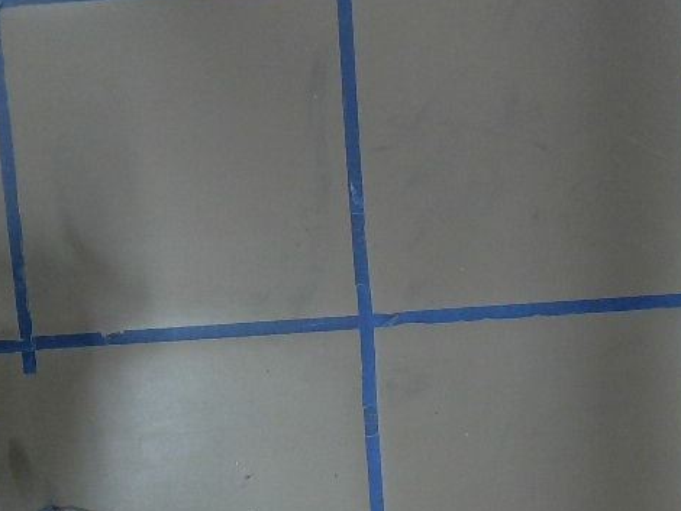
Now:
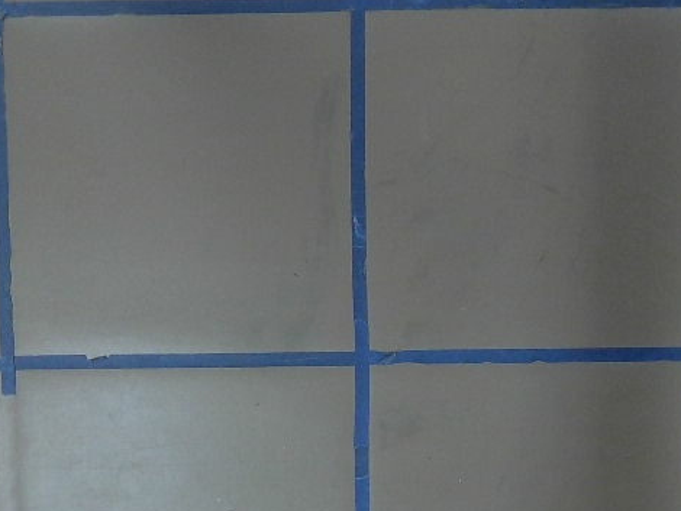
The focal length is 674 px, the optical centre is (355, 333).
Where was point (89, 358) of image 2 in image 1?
[104, 335]
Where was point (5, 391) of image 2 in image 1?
[26, 371]
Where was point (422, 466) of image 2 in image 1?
[429, 422]
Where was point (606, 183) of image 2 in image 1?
[595, 137]
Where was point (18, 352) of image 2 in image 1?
[36, 333]
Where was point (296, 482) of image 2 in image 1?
[309, 443]
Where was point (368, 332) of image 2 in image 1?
[370, 295]
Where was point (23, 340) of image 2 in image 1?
[40, 321]
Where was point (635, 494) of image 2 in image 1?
[636, 438]
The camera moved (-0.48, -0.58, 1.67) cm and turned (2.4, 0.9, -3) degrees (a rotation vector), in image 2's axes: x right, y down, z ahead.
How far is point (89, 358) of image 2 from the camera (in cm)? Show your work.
Match in image 1: (104, 335)
Lens distortion: small
Without the rotation = (104, 335) rotated by (-2.4, -0.9, 3) degrees = (91, 350)
Shift in y = 350 - 358 = -8 px, too small to triangulate
Depth ≈ 47.0 cm
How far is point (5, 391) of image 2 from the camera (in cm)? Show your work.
Match in image 1: (26, 371)
Lens distortion: small
Without the rotation = (26, 371) rotated by (-2.4, -0.9, 3) degrees = (10, 382)
Shift in y = 382 - 391 = -9 px, too small to triangulate
Depth ≈ 47.1 cm
